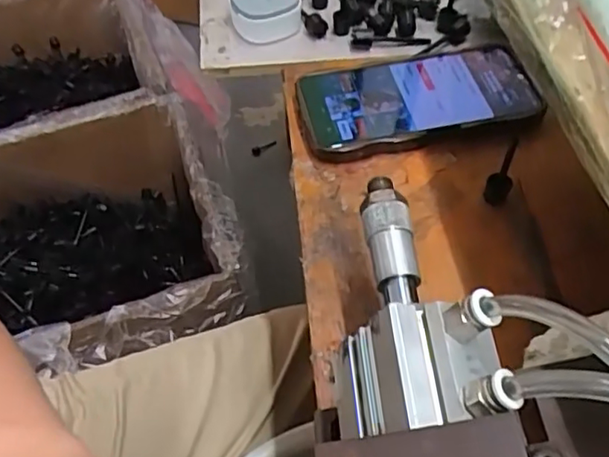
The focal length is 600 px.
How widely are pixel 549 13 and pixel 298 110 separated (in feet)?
0.60

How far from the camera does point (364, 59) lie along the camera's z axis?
455 mm

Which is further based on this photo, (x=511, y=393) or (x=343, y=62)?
(x=343, y=62)

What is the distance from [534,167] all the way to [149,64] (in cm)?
62.7

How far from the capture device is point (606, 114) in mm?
235

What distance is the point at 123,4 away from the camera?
38.62 inches

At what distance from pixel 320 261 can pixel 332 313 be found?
0.113 ft

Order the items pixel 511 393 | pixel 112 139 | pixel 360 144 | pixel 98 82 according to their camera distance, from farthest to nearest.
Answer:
pixel 98 82, pixel 112 139, pixel 360 144, pixel 511 393

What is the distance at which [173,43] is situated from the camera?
104.1 cm

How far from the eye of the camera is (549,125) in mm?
408

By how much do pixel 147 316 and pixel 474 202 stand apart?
15.15 inches

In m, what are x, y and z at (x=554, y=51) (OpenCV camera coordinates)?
(0.110, -0.078, 0.264)

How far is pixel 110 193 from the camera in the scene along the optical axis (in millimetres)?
874

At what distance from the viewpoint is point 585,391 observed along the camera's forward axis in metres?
0.20

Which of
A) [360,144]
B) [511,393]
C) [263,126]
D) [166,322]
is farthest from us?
[263,126]

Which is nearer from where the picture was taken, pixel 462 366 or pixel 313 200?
pixel 462 366

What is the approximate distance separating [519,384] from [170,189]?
79.5 cm

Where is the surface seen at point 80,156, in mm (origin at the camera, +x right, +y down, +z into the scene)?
(-306, -98, 818)

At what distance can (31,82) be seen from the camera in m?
0.97

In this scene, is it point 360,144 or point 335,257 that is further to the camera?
point 360,144

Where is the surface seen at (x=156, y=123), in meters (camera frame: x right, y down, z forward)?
(-0.205, -0.145, 0.828)

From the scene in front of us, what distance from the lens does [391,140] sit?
0.40m

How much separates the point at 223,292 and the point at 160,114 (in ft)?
1.00
